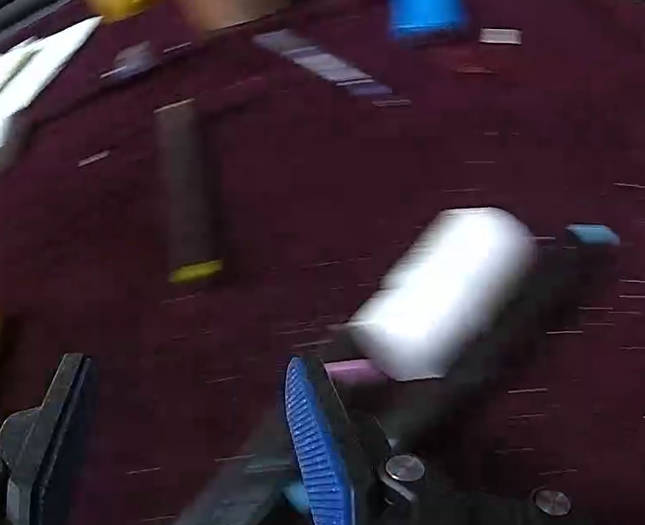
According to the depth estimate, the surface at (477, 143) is 24 cm from the camera.
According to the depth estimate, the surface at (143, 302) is 24 cm from the camera.
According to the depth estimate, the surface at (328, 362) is 20 cm from the camera.
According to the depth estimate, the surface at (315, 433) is 10 cm from the camera.
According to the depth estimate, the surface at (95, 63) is 43 cm from the camera.
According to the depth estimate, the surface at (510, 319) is 17 cm from the camera.
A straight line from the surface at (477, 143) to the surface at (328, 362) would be 13 cm long.
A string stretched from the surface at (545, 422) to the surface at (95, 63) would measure 46 cm.
